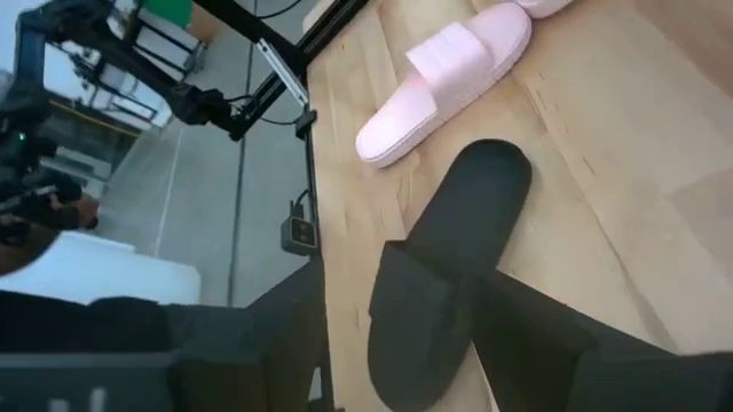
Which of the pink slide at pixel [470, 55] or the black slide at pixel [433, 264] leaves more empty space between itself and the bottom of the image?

the pink slide

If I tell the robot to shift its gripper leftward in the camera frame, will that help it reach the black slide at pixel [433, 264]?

no

